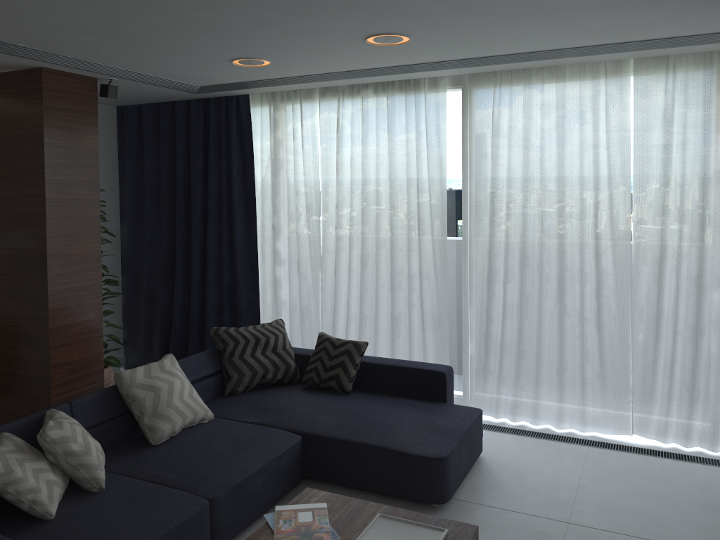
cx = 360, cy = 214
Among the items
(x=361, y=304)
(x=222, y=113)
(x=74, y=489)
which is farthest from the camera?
(x=222, y=113)

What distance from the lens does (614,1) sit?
284 centimetres

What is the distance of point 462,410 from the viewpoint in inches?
156

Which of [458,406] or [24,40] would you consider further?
[458,406]

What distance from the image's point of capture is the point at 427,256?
4.84 metres

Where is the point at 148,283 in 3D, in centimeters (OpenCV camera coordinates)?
(-203, 66, 594)

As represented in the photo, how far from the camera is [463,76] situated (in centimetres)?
473

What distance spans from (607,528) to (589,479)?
54cm

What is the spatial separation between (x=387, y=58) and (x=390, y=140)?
1.00 m

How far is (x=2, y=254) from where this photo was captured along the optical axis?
4387mm

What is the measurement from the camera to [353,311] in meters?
5.14

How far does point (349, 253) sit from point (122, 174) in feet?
8.34

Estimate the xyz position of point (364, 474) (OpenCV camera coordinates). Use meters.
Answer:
(0.03, 1.45, 3.45)

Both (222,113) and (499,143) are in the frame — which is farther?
(222,113)

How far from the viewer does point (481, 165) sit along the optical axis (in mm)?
4567

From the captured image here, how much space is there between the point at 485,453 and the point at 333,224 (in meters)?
2.16

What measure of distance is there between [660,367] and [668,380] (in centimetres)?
9

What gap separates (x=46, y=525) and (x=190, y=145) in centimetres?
374

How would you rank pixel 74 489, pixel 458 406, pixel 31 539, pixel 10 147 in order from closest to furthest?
pixel 31 539 → pixel 74 489 → pixel 458 406 → pixel 10 147

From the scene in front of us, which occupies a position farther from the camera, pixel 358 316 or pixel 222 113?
pixel 222 113

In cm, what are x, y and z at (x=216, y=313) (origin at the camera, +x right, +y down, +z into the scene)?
(-130, 90, 565)

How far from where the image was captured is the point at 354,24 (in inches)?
126

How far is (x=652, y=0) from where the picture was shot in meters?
2.82
